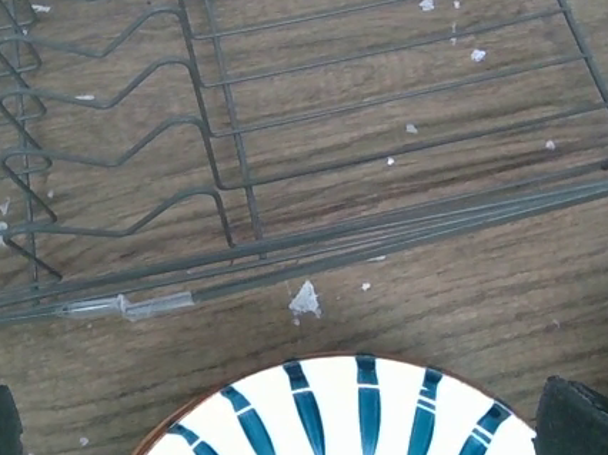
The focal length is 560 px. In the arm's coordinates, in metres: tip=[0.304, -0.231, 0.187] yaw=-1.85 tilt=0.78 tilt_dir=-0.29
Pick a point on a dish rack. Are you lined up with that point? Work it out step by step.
Dish rack: pixel (146, 120)
Going straight down, the gripper lands at: (275, 418)
Gap right in the picture ≈ -0.071 m
Gap up in the picture ≈ 0.156 m
Picture right, in the arm's axes = (cos(yaw), sin(yaw)) = (cos(-1.85), sin(-1.85)) = (-0.276, -0.961)
Picture up, in the arm's axes = (-sin(yaw), cos(yaw)) = (0.961, -0.276)
Move = gap right × picture right + gap up × picture up = -0.071 × (-0.276, -0.961) + 0.156 × (0.961, -0.276) = (0.170, 0.025) m
Target = tip + move = (0.304, -0.231) + (0.170, 0.025) = (0.474, -0.206) m
Distance to move = √(0.170² + 0.025²) = 0.172 m
Lined up (within 0.02 m)? 0.172 ≥ 0.02, so no
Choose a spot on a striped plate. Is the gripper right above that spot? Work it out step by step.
Striped plate: pixel (346, 452)
Going straight down, the gripper lands at: (275, 418)
Gap right in the picture ≈ 0.028 m
Gap up in the picture ≈ -0.013 m
Picture right, in the arm's axes = (cos(yaw), sin(yaw)) = (cos(-1.85), sin(-1.85)) = (-0.276, -0.961)
Picture up, in the arm's axes = (-sin(yaw), cos(yaw)) = (0.961, -0.276)
Move = gap right × picture right + gap up × picture up = 0.028 × (-0.276, -0.961) + (-0.013) × (0.961, -0.276) = (-0.020, -0.023) m
Target = tip + move = (0.304, -0.231) + (-0.020, -0.023) = (0.284, -0.254) m
Distance to move = √((-0.020)² + (-0.023)²) = 0.030 m
Lined up (within 0.02 m)? 0.030 ≥ 0.02, so no
